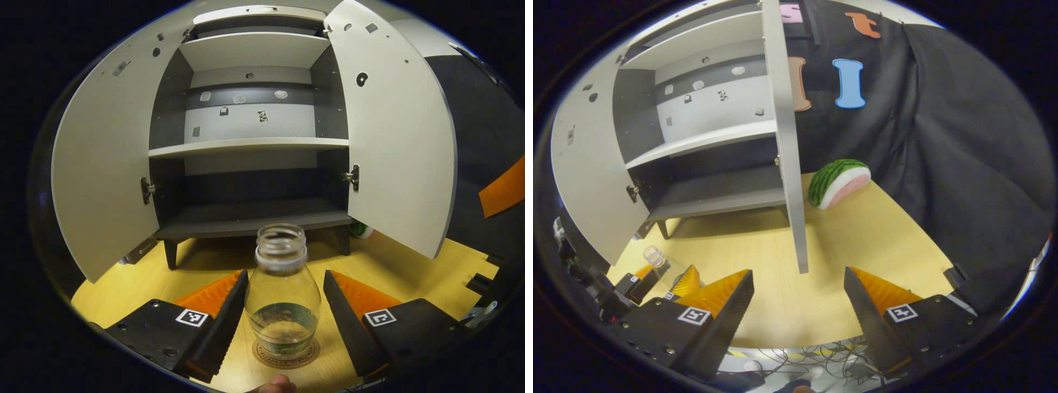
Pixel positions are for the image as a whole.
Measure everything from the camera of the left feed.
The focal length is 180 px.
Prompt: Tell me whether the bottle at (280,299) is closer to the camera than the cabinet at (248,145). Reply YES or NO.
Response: YES.

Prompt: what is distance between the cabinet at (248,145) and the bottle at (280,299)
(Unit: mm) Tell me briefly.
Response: 294 millimeters

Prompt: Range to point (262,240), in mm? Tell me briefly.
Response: 114 millimeters.

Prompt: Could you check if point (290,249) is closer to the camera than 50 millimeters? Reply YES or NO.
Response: NO.

